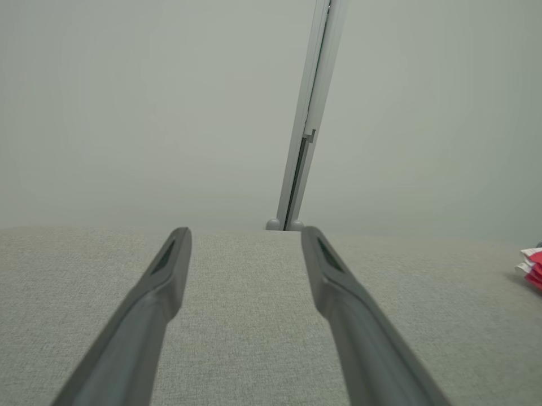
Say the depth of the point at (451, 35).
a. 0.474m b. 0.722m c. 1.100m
b
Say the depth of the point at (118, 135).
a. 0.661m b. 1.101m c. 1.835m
a
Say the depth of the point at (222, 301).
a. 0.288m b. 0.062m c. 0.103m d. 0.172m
a
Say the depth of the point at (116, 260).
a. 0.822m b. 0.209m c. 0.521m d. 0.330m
d
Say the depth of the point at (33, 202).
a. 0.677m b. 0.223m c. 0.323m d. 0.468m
a
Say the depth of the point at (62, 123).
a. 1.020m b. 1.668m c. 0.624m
c
